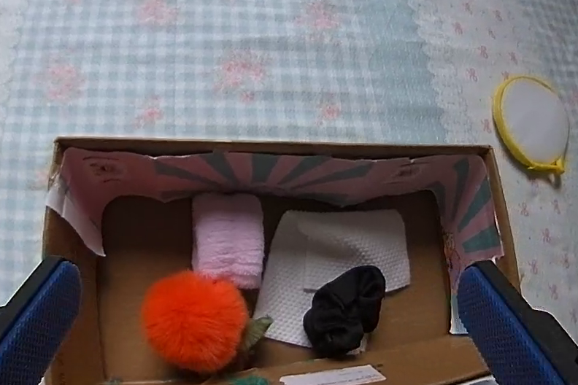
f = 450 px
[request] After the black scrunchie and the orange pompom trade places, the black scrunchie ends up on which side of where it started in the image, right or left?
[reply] Left
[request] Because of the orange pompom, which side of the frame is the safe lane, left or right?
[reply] Right
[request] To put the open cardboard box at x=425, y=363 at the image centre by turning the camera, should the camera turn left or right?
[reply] Right
